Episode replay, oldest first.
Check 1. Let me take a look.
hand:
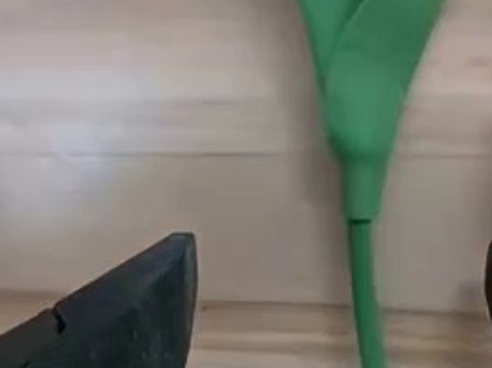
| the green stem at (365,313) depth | 11.1 cm. |
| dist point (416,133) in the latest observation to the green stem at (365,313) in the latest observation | 3.4 cm. |
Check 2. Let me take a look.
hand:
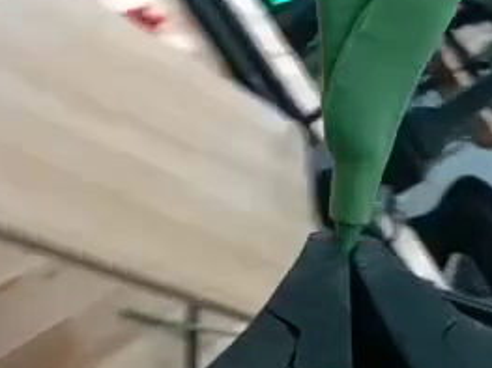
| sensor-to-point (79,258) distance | 31.0 cm. |
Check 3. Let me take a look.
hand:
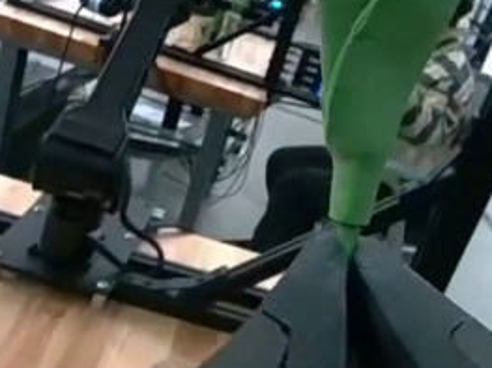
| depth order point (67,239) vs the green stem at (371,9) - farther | Point (67,239). |
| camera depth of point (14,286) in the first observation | 12.3 cm. |
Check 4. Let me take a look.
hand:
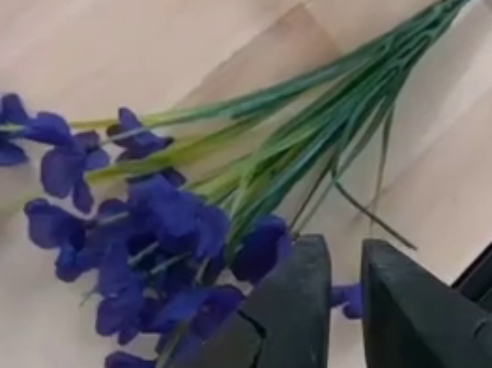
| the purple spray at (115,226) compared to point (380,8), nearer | The purple spray at (115,226). |
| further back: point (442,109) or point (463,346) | Point (442,109). |
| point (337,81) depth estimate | 23.5 cm. |
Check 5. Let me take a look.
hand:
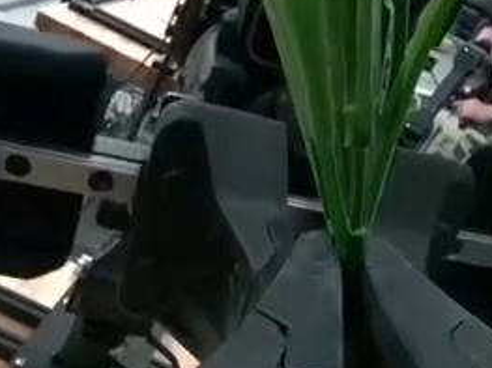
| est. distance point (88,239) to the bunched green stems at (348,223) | 9.2 cm. |
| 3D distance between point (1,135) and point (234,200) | 6.2 cm. |
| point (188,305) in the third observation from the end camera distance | 64.3 cm. |
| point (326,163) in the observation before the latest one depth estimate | 23.6 cm. |
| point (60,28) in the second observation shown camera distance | 38.3 cm. |
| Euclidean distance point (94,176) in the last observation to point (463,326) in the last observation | 11.2 cm. |
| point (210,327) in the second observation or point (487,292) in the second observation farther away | Point (487,292) in the second observation. |
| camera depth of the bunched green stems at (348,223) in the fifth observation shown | 10.3 cm. |
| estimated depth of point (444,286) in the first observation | 10.9 cm. |
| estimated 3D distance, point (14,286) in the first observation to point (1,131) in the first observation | 3.0 cm. |
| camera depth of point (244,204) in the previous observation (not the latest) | 20.9 cm. |
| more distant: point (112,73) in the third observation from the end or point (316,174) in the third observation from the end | Point (316,174) in the third observation from the end. |
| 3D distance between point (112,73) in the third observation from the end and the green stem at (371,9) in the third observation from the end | 57.2 cm. |
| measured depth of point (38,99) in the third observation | 189.5 cm. |
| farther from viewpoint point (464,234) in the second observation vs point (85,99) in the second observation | Point (464,234) in the second observation. |
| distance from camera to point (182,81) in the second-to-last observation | 23.9 cm. |
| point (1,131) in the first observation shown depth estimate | 11.9 cm. |
